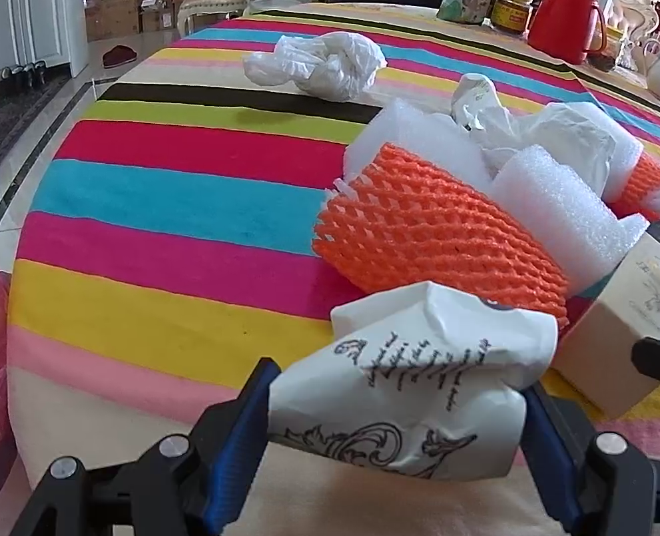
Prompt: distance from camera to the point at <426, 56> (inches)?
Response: The depth is 20.6 in.

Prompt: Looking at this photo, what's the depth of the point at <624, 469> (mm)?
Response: 57 mm or so.

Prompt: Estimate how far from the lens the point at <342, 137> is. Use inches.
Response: Roughly 12.9 in.

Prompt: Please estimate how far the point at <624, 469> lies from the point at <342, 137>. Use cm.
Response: Best guess: 31.3 cm.

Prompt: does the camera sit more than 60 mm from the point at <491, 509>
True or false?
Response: true

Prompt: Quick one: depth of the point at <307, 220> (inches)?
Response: Close to 9.9 in.

